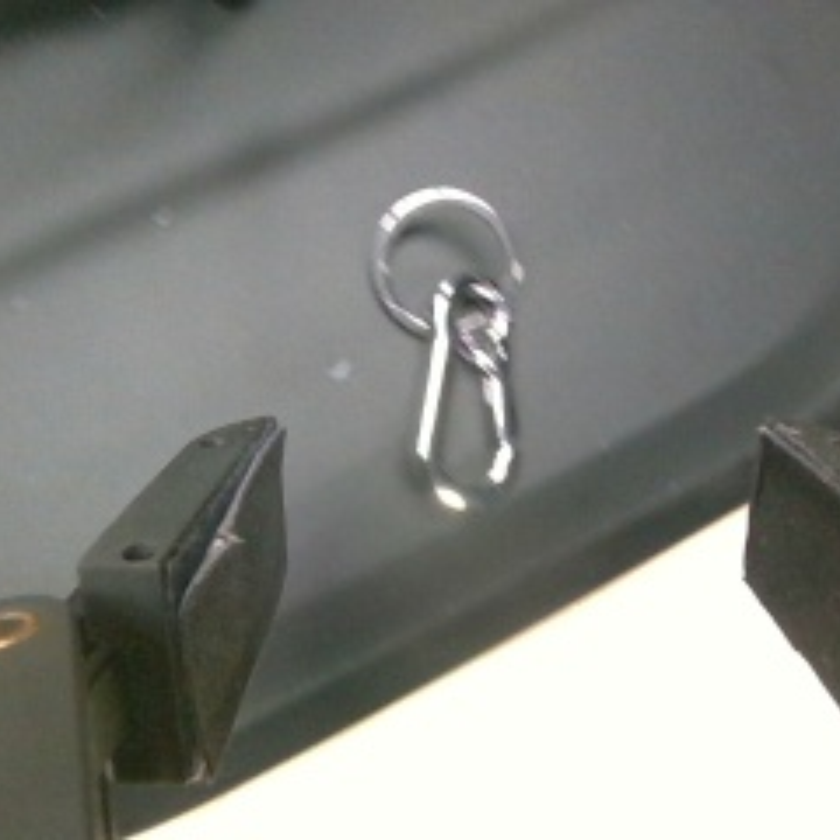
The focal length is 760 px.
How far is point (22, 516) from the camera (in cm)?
14.9
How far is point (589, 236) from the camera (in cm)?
17.3
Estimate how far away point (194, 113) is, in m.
0.160
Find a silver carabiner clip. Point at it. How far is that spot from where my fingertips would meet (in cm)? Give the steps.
Where the fingertips would meet: pixel (509, 470), depth: about 11.4 cm
Silver carabiner clip: pixel (474, 309), depth: about 16.7 cm
Ahead = object depth - fingertip depth = 16.7 - 11.4 = 5.3 cm
Right of the fingertips: about -0.3 cm
Down from the fingertips: about -3.2 cm
Straight-line distance = sqrt(ahead^2 + right^2 + down^2) = sqrt(5.3^2 + (-0.3)^2 + (-3.2)^2) = 6.2 cm
